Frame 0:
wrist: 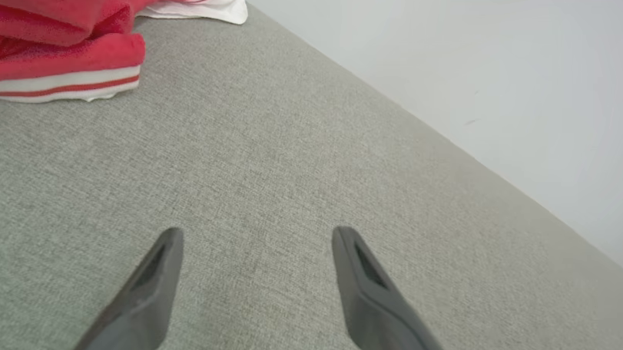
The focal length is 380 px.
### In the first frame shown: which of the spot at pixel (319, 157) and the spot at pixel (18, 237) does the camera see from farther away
The spot at pixel (319, 157)

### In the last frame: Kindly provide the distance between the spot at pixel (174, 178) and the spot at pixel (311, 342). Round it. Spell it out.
Ten centimetres

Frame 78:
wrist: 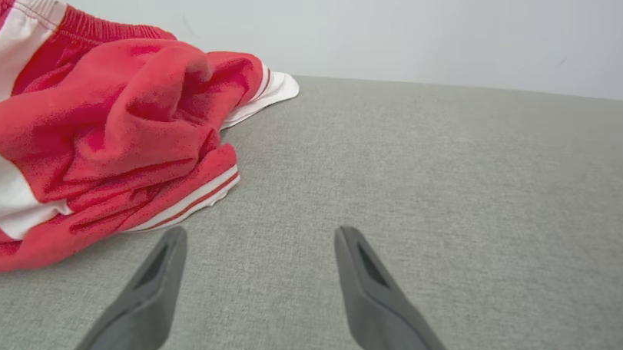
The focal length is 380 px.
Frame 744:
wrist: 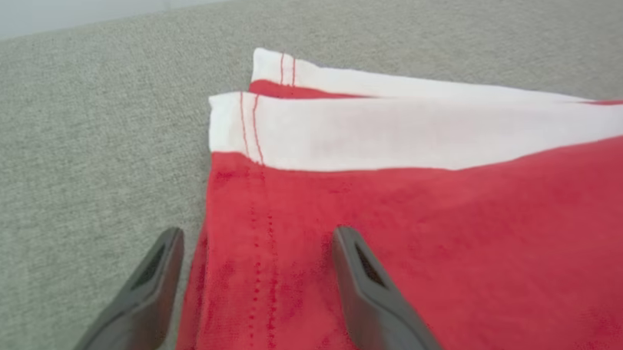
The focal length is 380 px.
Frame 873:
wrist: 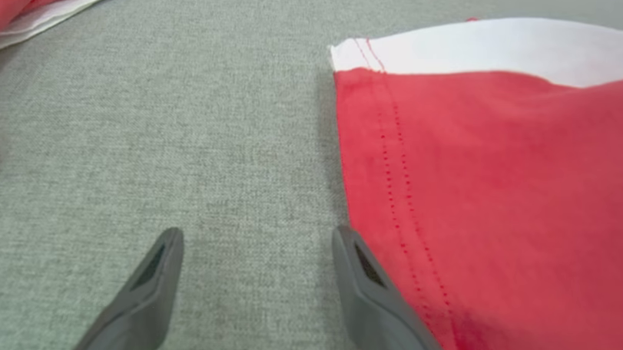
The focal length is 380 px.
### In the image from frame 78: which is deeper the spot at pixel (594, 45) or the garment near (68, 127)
The spot at pixel (594, 45)

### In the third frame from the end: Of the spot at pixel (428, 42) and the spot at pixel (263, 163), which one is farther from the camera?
The spot at pixel (428, 42)

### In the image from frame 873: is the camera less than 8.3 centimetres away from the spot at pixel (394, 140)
Nope

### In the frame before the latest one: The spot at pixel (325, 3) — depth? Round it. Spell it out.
Twenty-one centimetres

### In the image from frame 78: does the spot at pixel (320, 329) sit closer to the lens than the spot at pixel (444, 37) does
Yep

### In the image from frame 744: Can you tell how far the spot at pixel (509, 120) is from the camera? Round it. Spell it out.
Sixteen centimetres

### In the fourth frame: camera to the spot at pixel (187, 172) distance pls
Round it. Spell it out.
Twelve centimetres

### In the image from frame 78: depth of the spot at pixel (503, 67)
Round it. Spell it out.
Sixty-two centimetres

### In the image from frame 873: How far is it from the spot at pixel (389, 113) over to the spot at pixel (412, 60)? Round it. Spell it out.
Three centimetres

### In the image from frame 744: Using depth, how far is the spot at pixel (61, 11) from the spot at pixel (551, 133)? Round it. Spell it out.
Thirty-seven centimetres

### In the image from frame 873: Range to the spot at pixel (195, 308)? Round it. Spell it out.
Nine centimetres

